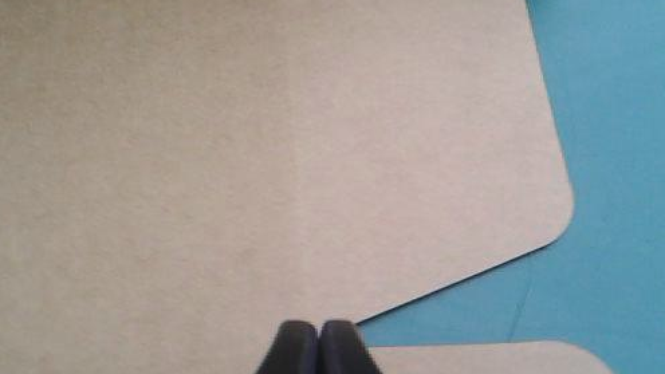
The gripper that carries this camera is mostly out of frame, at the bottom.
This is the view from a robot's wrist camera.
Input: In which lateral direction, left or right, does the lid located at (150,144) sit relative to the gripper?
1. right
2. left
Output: 2. left
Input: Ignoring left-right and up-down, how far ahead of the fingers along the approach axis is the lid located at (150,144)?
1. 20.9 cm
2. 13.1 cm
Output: 2. 13.1 cm
